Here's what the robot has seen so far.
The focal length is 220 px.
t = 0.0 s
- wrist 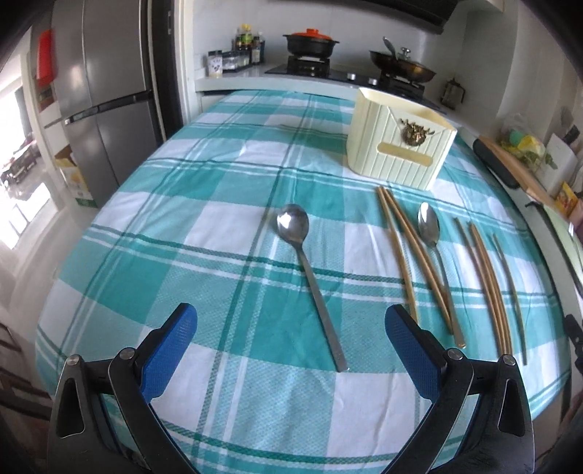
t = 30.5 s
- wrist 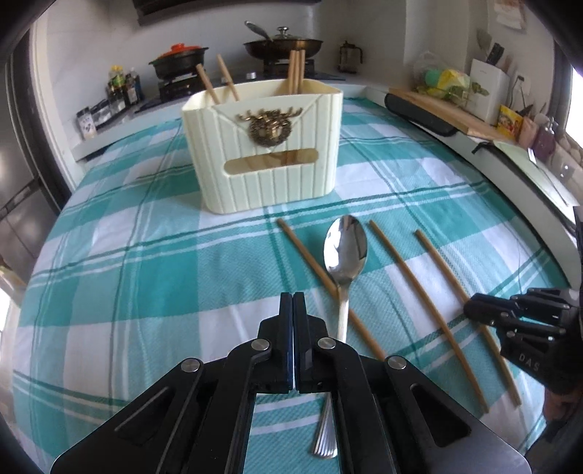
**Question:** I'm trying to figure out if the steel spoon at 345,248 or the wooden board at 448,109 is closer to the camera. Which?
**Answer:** The closer one is the steel spoon.

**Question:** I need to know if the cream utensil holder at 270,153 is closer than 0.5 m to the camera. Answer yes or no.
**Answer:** Yes

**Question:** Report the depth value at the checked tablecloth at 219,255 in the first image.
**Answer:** The camera is 0.224 m from the checked tablecloth at 219,255 in the first image.

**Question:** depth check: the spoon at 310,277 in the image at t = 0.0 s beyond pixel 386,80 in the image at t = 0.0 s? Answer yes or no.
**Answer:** No

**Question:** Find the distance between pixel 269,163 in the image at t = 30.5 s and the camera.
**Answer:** 0.216 m from the camera.

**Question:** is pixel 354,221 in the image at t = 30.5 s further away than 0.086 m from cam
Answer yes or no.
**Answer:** Yes

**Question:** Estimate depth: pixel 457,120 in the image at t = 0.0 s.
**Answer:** It's 0.622 m away.

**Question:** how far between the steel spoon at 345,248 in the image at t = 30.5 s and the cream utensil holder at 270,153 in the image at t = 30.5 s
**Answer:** That's roughly 0.114 m.

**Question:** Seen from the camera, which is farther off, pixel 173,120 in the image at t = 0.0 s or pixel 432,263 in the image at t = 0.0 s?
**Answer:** I think pixel 173,120 in the image at t = 0.0 s.

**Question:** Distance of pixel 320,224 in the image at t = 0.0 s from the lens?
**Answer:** I'd estimate 0.262 m.

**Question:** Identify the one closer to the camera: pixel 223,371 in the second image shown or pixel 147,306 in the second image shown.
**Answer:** Looks like pixel 223,371 in the second image shown.

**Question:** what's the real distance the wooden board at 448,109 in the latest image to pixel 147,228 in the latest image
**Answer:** Close to 0.686 m.

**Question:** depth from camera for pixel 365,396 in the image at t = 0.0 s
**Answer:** It's 0.142 m away.

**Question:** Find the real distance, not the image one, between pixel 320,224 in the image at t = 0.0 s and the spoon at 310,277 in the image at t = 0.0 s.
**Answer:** Around 0.074 m, point to point.

